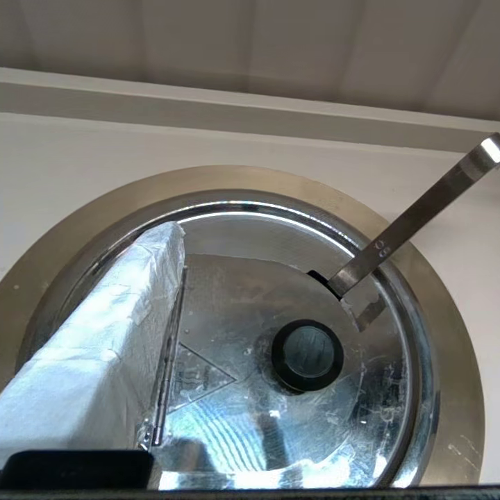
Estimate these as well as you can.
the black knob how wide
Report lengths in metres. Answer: 0.044
